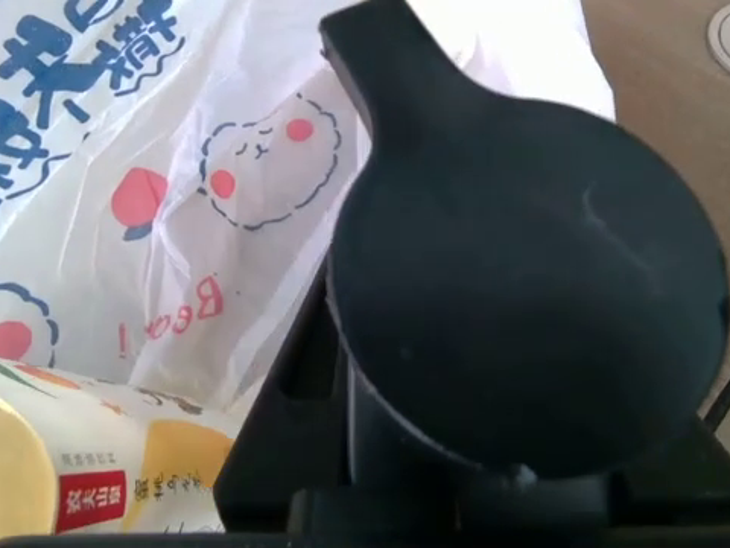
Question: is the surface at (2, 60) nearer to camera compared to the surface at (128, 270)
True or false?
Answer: True

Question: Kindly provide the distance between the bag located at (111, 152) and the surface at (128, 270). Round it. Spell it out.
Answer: Five centimetres

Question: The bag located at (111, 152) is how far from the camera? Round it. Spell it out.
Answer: Nineteen centimetres

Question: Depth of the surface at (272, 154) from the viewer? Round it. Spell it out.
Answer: Twenty-two centimetres

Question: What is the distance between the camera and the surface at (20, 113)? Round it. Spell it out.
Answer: Sixteen centimetres

